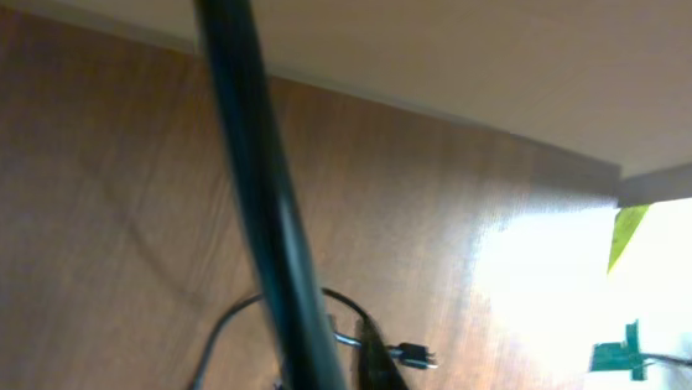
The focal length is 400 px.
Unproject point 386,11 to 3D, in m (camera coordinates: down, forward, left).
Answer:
(-0.128, 0.280, -0.029)

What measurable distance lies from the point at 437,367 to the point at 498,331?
7.0 cm

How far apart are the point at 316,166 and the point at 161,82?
185mm

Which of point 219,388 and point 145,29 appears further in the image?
point 145,29

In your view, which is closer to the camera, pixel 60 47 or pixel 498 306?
pixel 498 306

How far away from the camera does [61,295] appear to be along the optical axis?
0.386 m

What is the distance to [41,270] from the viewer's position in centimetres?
38.8

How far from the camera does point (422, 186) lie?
1.345ft

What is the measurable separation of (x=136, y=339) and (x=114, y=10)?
319 mm

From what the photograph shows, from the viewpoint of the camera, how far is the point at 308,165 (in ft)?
1.345

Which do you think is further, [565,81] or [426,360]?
[426,360]

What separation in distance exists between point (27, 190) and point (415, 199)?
15.28 inches

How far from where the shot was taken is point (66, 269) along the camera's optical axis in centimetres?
38.9

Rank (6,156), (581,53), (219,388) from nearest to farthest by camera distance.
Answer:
(581,53) < (219,388) < (6,156)

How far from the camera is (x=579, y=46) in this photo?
0.848 ft

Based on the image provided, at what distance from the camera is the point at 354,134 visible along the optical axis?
16.37 inches

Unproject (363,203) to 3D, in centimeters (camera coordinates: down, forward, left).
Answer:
(0.9, 40.6, -1.8)

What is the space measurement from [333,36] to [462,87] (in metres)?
0.121

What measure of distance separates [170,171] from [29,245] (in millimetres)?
153

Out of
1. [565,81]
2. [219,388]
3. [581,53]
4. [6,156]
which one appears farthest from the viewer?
[6,156]

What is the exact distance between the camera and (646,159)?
0.389 m

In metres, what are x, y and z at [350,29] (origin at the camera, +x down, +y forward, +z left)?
(-0.128, 0.310, -0.004)

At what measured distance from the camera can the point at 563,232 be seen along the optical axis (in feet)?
1.340
